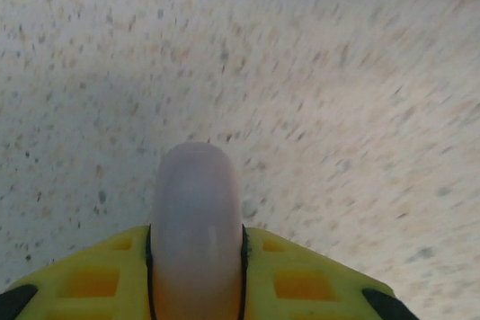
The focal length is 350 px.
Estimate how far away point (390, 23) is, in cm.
16.3
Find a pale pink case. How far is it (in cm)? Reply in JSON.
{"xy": [195, 189], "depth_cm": 7.4}
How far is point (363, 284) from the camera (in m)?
0.067
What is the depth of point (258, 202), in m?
0.149
